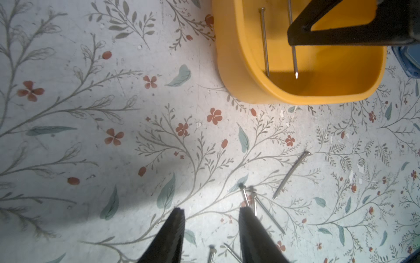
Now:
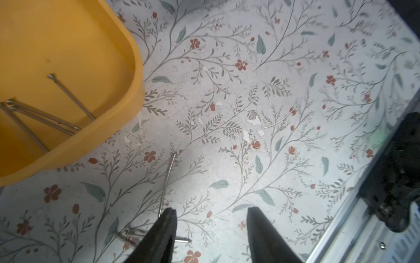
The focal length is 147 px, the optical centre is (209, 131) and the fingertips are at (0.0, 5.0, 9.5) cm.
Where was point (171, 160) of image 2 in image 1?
[301, 156]
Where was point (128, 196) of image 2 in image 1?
[262, 162]
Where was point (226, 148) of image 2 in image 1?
[336, 175]
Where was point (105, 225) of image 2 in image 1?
[237, 175]
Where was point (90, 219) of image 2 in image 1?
[230, 161]
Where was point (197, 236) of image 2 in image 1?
[289, 232]
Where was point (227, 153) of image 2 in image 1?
[335, 180]
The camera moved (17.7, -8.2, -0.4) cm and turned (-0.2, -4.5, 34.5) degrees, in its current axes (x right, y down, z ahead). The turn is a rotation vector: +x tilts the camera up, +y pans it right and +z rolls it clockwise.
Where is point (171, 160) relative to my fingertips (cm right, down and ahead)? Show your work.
In image 1: (301, 156)
Lens distortion: small
With the camera's turn undone = (301, 156) rotated by (0.2, 4.5, -34.5) degrees = (315, 94)
Disparity in x = 315 − 171 = 144 px
Pixels from centre = 315 − 209 = 106 px
Depth = (focal length × move right − pixels from centre × move ahead) / disparity = (147 × 17.7 − 106 × (-0.4)) / 144 = (2601.9 − (-42.4)) / 144 = 2644.3 / 144 = 18.4 cm
Right of the camera ≈ -4.7 cm
Down from the camera ≈ 3.3 cm
From the fingertips = (right, down, depth) − fingertips = (-4.7, 3.3, 18.4) − (0.0, 5.0, 9.5) = (-4.7, -1.7, 8.9) cm
Between the fingers? no
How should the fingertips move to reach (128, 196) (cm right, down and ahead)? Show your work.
In image 1: (262, 162)
Lens distortion: small
With the camera's turn undone = (262, 162) rotated by (0.2, 4.5, -34.5) degrees = (283, 122)
Disparity in x = 283 − 128 = 155 px
Pixels from centre = 283 − 209 = 74 px
Depth = (focal length × move right − pixels from centre × move ahead) / disparity = (147 × 17.7 − 74 × (-0.4)) / 155 = (2601.9 − (-29.6)) / 155 = 2631.5 / 155 = 17.0 cm
Right of the camera ≈ -9.4 cm
Down from the camera ≈ 7.0 cm
From the fingertips = (right, down, depth) − fingertips = (-9.4, 7.0, 17.0) − (0.0, 5.0, 9.5) = (-9.4, 2.0, 7.5) cm
Between the fingers? no
